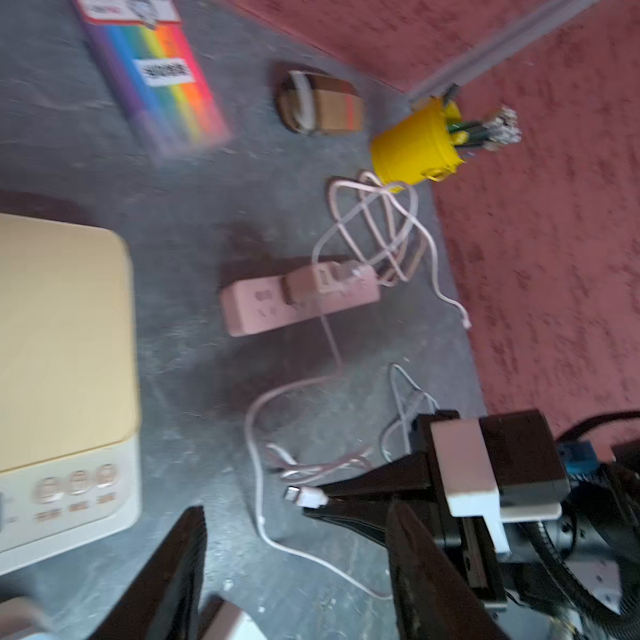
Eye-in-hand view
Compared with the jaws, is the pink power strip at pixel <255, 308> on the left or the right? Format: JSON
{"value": "left"}
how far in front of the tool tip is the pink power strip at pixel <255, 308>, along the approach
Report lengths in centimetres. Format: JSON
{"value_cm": 22.2}
